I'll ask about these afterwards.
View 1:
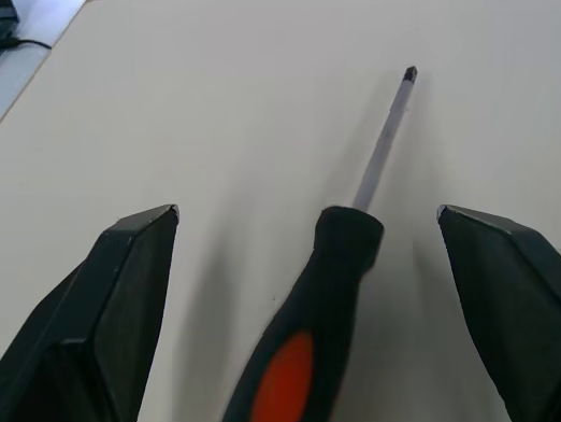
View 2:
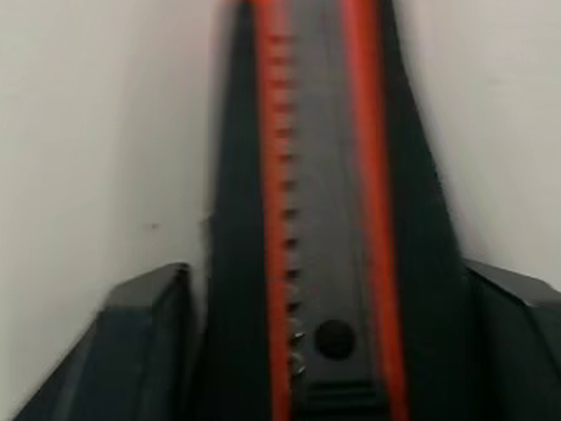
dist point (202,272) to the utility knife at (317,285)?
roughly 0.9 in

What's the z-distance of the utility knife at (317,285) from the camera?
roughly 3.4 in

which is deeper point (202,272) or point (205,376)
point (202,272)

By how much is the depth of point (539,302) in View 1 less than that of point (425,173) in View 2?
1.0 in

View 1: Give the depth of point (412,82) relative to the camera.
roughly 7.5 in

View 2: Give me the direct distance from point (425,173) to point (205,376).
roughly 1.5 in

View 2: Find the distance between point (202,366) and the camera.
roughly 3.2 in

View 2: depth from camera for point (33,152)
roughly 4.3 in

